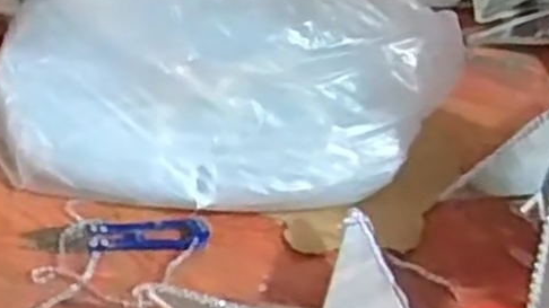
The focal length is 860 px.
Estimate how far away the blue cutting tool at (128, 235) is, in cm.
57.2
